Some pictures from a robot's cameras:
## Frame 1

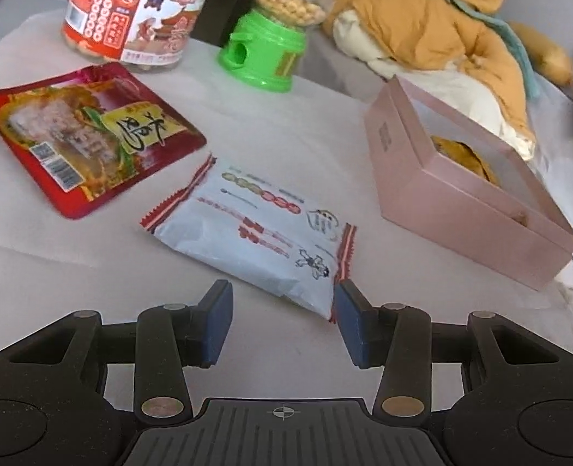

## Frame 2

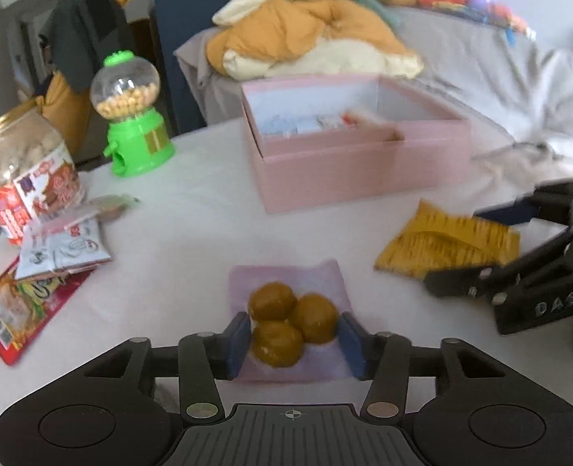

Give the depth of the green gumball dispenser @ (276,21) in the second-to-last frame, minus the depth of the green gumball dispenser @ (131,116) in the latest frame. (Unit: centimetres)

5.2

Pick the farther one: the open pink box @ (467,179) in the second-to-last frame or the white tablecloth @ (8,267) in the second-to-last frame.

open pink box

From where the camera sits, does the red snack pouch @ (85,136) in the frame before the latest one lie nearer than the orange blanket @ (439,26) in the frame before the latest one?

Yes.

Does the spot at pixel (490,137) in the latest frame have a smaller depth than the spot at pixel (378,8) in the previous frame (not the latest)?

Yes.

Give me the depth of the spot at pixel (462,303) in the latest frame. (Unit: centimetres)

16.9

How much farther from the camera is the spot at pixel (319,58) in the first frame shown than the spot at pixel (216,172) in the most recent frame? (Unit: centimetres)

77.3

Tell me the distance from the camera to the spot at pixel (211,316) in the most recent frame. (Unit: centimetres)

17.8

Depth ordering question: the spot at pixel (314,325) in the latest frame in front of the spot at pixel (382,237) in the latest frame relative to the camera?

Yes.

